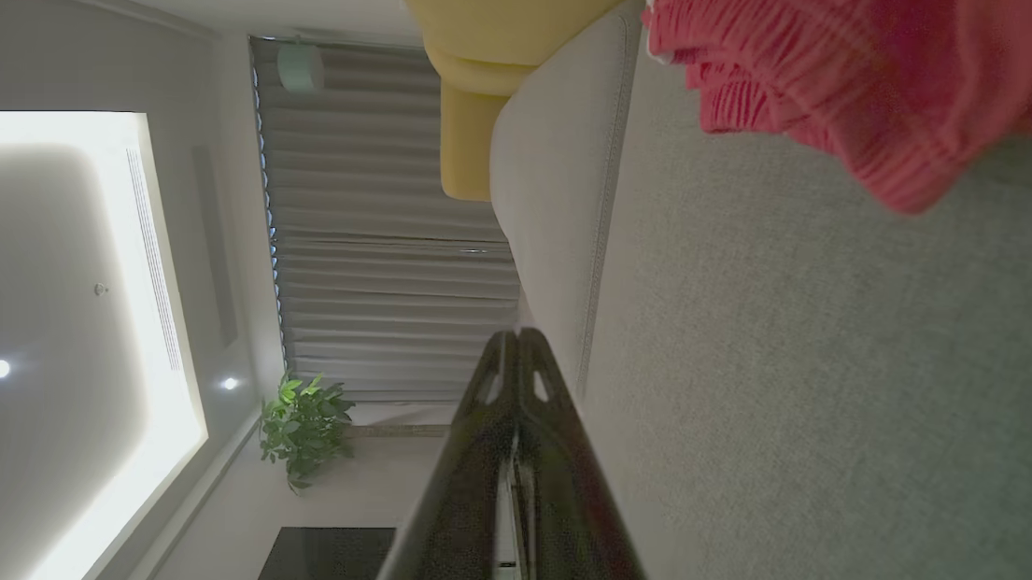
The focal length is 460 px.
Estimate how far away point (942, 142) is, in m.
0.089
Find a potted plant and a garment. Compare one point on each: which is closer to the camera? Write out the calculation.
Potted plant: pixel (306, 417), depth ~ 332.0 cm
Garment: pixel (891, 47), depth ~ 8.9 cm
Comparison: 8.9 < 332.0
Closer: garment
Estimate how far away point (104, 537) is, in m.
2.294
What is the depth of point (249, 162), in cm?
340.9
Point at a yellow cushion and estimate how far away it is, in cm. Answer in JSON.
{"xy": [468, 109], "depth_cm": 260.7}
